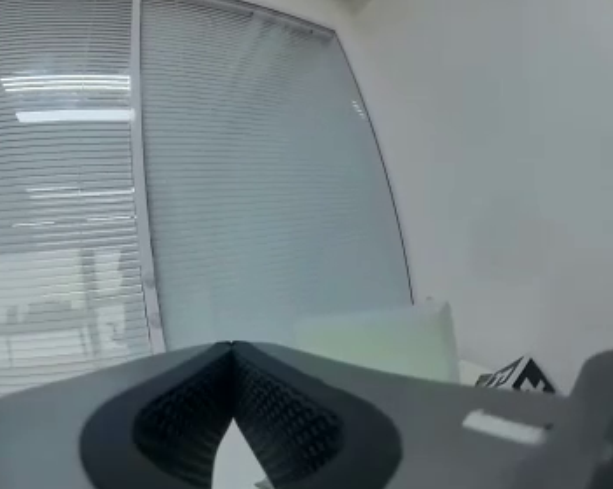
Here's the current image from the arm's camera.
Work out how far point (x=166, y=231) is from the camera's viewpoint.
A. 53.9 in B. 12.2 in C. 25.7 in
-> C.
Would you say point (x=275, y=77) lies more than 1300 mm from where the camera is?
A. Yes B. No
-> B.
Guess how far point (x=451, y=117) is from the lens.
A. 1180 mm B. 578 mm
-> A.
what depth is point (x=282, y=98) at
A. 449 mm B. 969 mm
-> B.
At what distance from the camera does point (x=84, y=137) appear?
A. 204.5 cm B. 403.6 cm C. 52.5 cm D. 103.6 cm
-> C.
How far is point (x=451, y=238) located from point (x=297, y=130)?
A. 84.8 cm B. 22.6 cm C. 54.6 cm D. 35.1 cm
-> A.
